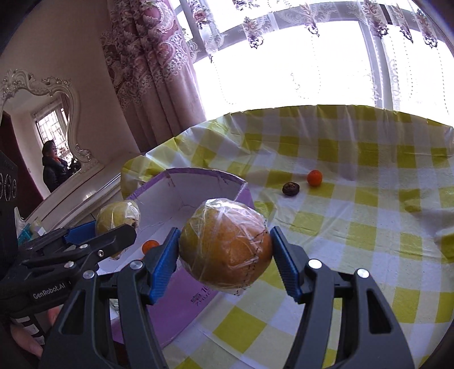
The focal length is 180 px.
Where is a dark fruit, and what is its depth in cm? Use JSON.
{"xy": [290, 189], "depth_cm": 38.2}
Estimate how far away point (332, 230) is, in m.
0.27
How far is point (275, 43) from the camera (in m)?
0.40
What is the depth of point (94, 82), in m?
0.68
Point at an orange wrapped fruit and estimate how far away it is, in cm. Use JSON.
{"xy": [226, 244], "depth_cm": 9.3}
